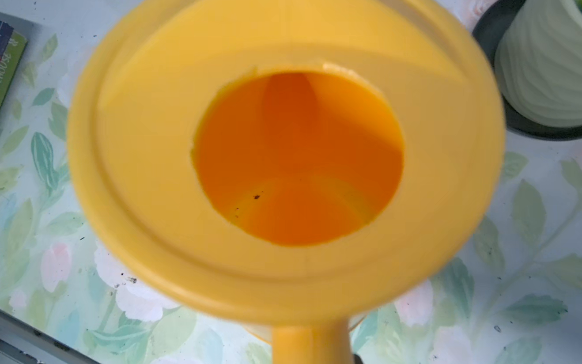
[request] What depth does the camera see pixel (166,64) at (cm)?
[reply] 6.6 centimeters
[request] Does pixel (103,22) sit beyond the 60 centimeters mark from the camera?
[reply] no
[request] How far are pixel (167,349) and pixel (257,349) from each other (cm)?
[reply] 8.2 centimeters
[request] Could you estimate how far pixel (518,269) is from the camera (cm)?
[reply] 22.2 centimeters
